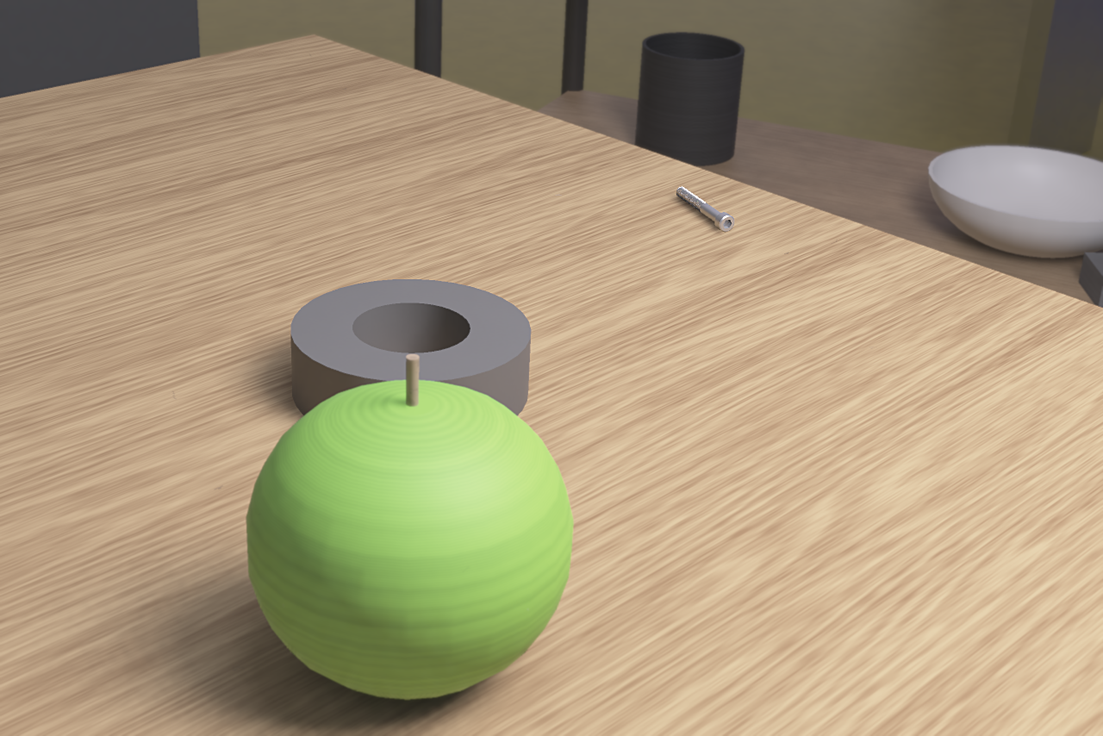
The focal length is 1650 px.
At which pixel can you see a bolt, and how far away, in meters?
[707, 209], 0.579 meters

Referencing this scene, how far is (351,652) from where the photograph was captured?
308mm

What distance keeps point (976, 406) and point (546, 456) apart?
0.598 feet

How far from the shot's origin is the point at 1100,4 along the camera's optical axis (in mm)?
3187

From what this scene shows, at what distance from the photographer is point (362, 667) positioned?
1.018 ft

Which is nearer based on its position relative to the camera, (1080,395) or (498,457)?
(498,457)

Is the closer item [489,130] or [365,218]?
[365,218]

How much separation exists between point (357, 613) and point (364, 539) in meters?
0.014

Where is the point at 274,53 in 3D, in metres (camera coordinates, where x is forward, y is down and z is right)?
(0.740, -0.141, -0.125)

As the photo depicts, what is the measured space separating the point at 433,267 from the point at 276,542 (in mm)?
232

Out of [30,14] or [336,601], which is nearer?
[336,601]

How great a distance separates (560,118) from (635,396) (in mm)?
1057

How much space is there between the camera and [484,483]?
0.308m

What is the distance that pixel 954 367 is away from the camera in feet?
1.590

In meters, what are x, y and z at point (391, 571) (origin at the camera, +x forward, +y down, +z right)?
(0.300, 0.037, -0.029)

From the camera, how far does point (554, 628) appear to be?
0.359 m

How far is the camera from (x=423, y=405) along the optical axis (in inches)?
12.57

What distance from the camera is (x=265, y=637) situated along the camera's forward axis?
1.151 feet
